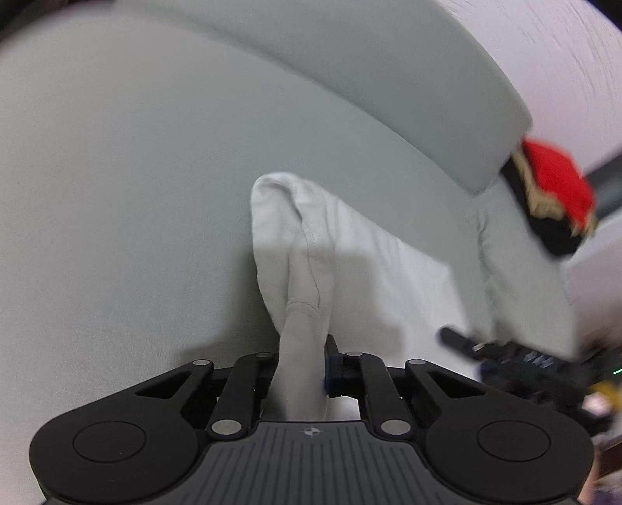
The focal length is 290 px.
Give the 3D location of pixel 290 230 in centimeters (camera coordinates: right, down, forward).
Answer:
(-1.1, -2.4, 16.4)

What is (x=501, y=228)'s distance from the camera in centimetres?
42.1

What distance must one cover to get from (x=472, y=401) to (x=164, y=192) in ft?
0.533

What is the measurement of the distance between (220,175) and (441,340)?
0.662 ft

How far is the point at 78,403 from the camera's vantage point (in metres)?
0.077

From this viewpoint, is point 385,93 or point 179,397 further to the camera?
point 385,93

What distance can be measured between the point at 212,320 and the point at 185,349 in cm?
1.9

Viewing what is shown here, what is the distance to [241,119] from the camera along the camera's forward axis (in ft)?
0.638

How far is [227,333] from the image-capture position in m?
0.128

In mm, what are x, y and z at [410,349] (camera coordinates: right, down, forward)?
(70, 54, 188)

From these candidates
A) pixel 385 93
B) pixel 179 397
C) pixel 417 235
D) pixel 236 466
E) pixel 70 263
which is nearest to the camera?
pixel 236 466

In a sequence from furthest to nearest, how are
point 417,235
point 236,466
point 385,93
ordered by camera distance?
point 385,93, point 417,235, point 236,466

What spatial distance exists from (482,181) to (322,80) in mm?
355

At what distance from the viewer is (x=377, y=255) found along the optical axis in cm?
20.0

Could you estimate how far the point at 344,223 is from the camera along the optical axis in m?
0.191

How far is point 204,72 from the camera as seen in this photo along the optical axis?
197 mm

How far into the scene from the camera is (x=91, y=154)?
0.117 metres

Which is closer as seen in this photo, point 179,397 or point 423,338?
point 179,397

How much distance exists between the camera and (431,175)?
36.0 cm

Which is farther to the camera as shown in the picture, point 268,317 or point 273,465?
point 268,317

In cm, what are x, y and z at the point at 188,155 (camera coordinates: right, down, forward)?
(-7.4, -7.1, 15.5)

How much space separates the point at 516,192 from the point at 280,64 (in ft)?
1.651

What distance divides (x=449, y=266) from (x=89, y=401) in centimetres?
31.2
